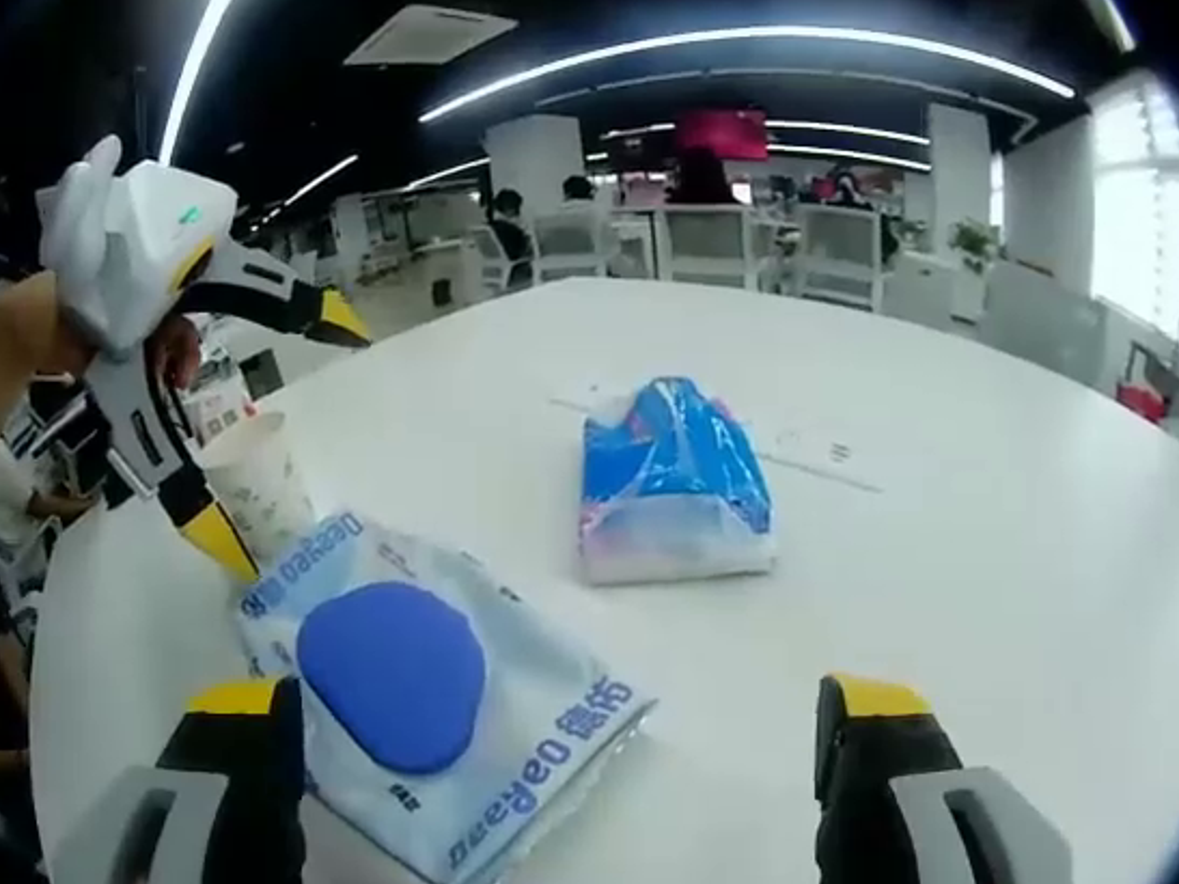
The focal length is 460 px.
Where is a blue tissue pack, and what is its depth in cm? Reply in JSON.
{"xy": [673, 488], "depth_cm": 20.0}
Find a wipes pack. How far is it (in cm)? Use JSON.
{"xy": [453, 710], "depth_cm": 15.8}
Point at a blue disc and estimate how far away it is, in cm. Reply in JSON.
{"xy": [391, 656], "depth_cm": 18.0}
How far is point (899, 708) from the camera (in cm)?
6.6
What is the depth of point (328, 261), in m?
3.982
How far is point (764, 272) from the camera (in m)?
2.058
